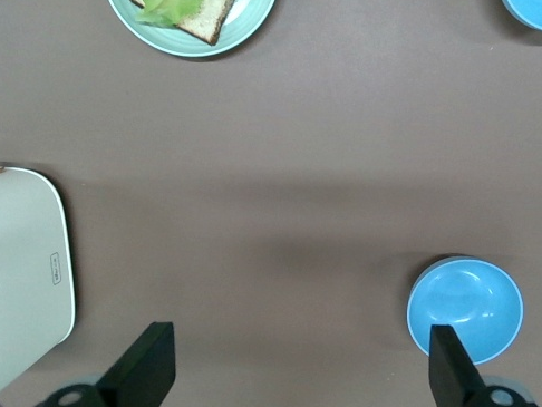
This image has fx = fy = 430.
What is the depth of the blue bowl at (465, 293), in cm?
49.8
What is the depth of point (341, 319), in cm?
56.2
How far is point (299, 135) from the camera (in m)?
0.52
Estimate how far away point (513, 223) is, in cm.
53.6
